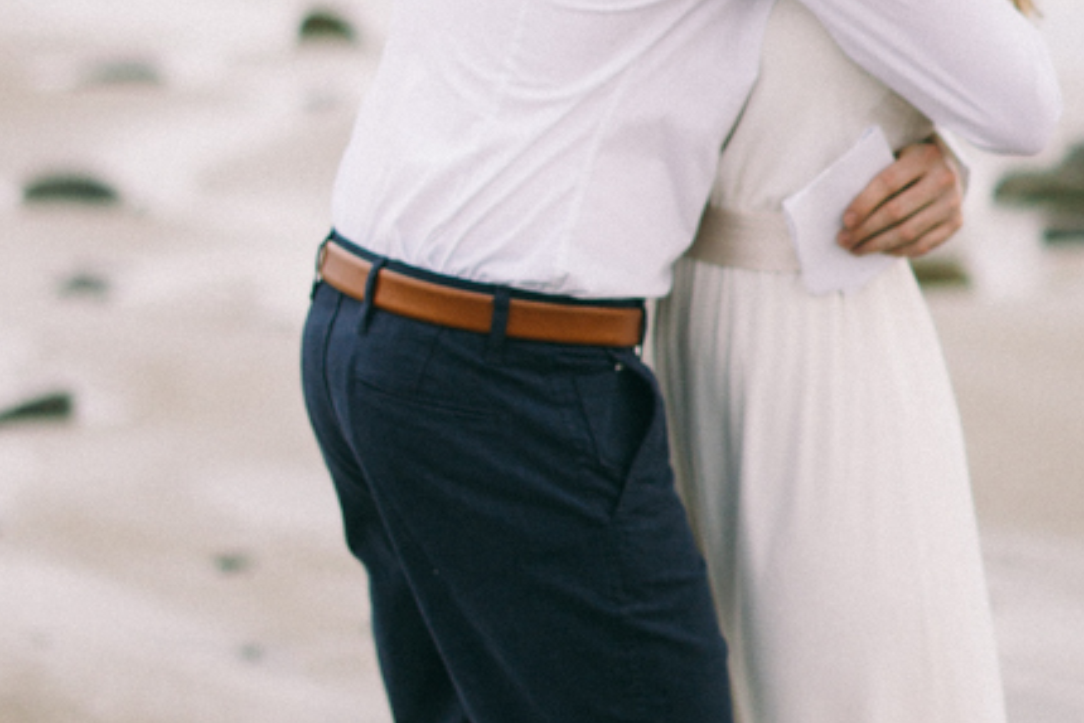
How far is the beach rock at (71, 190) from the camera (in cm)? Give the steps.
Edge pixels: (22, 186), (117, 189)
Physical size ≈ 38.4 cm
Size in pixels = √((117 - 22)² + (189 - 186)²) = 95 px
Focal length ≈ 2580 px
Depth = focal length · physical size / size in pixels = 2580 · 38.4 / 95 = 1042.9 cm
